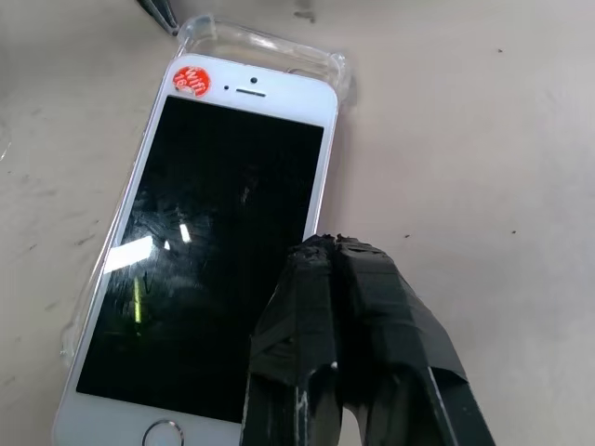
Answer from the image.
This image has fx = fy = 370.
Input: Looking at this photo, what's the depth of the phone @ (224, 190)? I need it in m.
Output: ~0.108 m
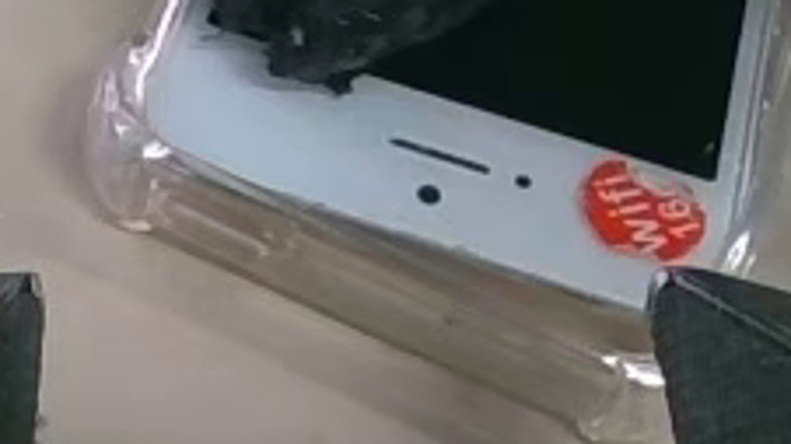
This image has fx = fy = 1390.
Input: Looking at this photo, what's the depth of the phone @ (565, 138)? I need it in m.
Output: ~0.127 m
